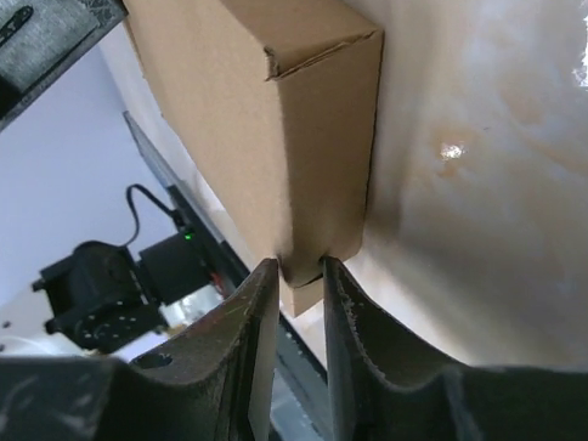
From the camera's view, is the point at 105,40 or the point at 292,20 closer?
the point at 292,20

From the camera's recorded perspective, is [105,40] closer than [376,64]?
No

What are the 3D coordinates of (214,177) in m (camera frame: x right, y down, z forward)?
(-0.032, -0.017, 0.191)

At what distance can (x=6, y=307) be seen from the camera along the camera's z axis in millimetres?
435

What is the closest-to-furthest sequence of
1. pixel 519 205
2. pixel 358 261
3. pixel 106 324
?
pixel 519 205, pixel 358 261, pixel 106 324

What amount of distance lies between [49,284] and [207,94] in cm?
36.3

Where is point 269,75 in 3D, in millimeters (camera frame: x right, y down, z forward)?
(-5, -29, 94)

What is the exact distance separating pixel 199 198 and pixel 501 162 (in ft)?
1.235

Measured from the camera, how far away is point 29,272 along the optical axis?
29.94 inches

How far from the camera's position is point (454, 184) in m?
0.098

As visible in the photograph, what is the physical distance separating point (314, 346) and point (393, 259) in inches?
6.83

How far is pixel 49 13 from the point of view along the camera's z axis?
0.185 m

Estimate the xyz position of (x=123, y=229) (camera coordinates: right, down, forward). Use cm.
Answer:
(-28.3, 1.3, 80.3)

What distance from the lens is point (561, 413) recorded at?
32 millimetres

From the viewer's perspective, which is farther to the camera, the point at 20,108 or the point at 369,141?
the point at 20,108

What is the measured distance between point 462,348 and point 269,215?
0.065m

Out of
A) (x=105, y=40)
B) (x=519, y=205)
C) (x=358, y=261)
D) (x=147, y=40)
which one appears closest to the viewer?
(x=519, y=205)

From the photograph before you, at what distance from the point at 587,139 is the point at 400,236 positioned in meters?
0.068

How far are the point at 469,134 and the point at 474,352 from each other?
0.064 m

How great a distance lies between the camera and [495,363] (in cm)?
11.7

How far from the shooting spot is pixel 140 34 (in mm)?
194

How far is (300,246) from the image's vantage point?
0.139m

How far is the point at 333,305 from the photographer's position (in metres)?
0.107
